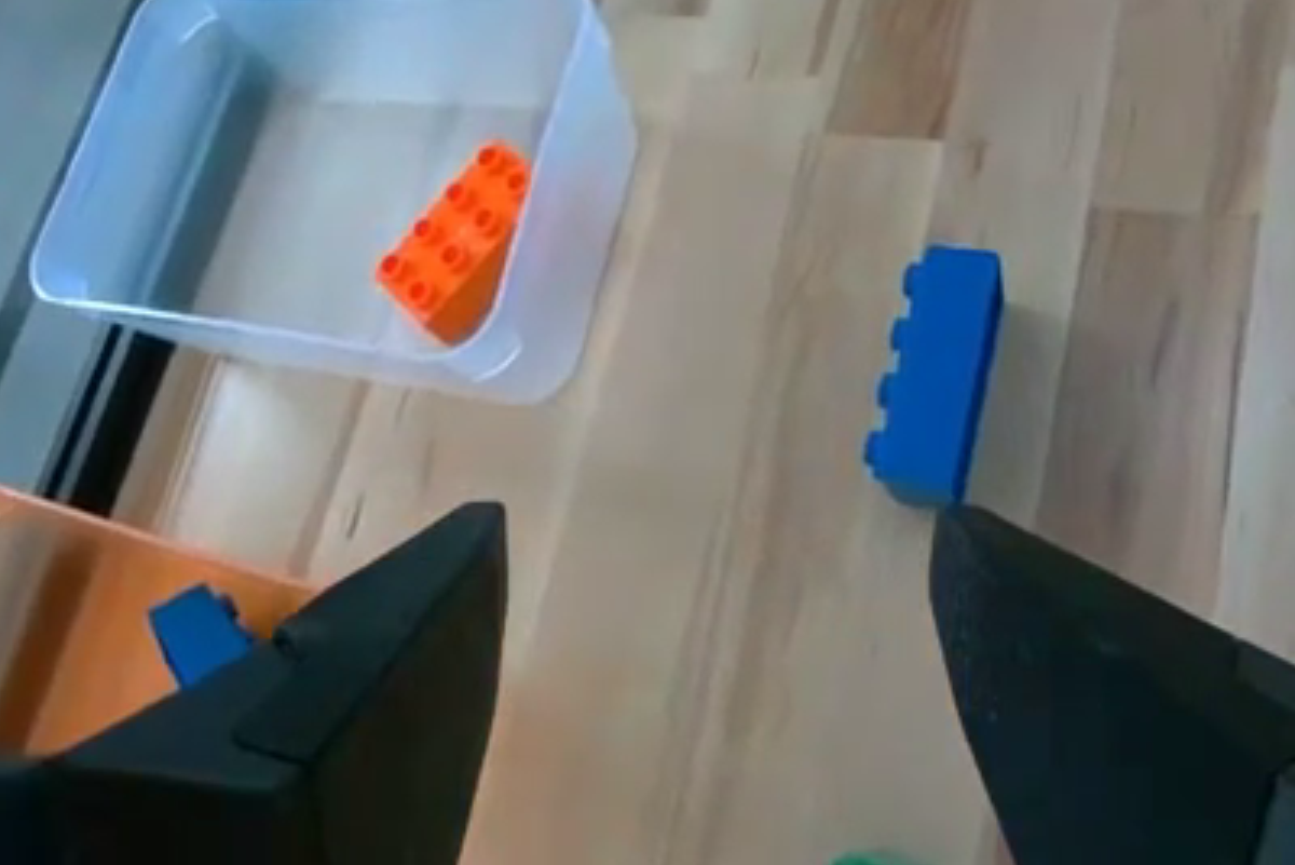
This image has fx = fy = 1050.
**Tell me: right or left, which way does the blue block at [934, 387] have to move to be centred across the width of the photo?**
Left.

**Is the blue block at [934, 387] wider than 4.3 centimeters across? Write 1 for yes and 0 for no.**
0

